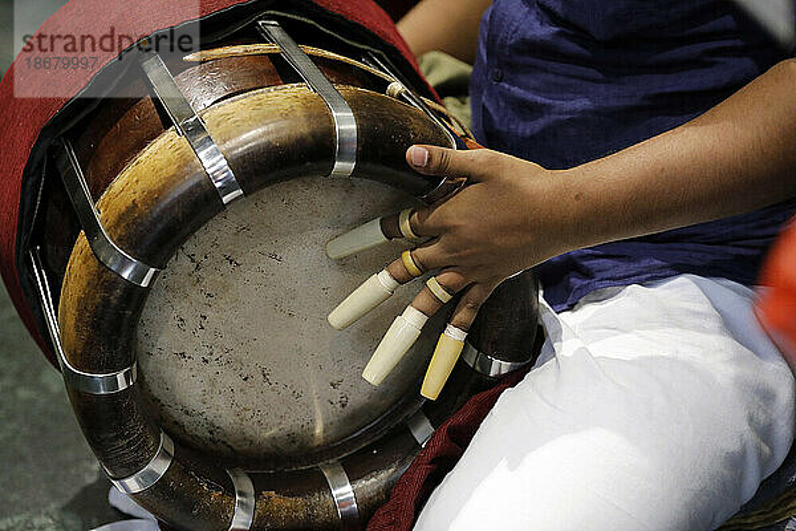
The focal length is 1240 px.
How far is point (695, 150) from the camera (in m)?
0.816
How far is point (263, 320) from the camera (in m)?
0.930
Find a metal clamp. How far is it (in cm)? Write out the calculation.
Position in the image: (324, 92)
Edges: (275, 20), (356, 163)
Span in pixels = sqrt((356 - 275)**2 + (163 - 20)**2) = 164 px
Real span ~ 11.3 cm
Distance = focal length * real span / span in pixels = 1240 * 11.3 / 164 = 85.4 cm
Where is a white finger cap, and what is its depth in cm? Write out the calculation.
Position in the image: (394, 344)
Edges: (369, 381), (419, 311)
Span in pixels = sqrt((419 - 369)**2 + (381 - 311)**2) = 86 px
Real span ~ 6.1 cm
Distance = focal length * real span / span in pixels = 1240 * 6.1 / 86 = 88.0 cm
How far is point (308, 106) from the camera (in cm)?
83.8
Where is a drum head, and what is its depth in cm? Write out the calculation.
Position in the image: (276, 331)
Edges: (223, 461), (340, 179)
Span in pixels = sqrt((340 - 223)**2 + (461 - 179)**2) = 305 px
Real span ~ 22.9 cm
Distance = focal length * real span / span in pixels = 1240 * 22.9 / 305 = 93.1 cm
